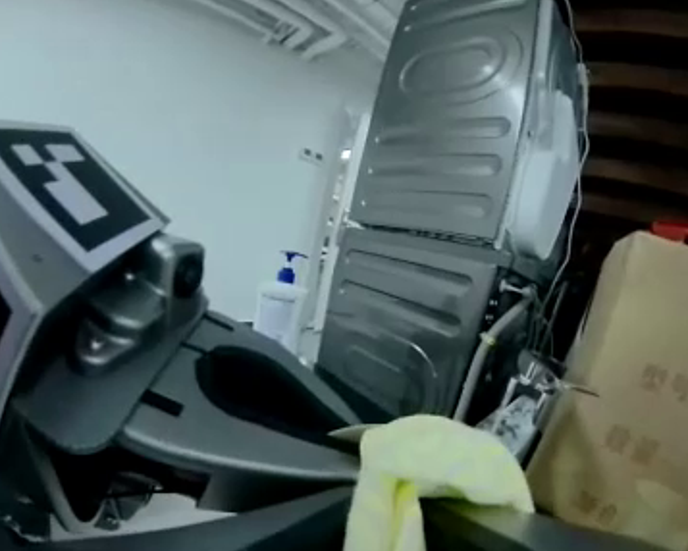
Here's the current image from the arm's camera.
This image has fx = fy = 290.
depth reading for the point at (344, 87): 2.45 m
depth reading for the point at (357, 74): 2.49 m
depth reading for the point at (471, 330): 0.56 m
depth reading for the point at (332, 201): 2.60 m
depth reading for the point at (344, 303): 0.88 m
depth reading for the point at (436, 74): 0.70 m
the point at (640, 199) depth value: 1.26 m
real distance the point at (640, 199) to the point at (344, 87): 2.41 m
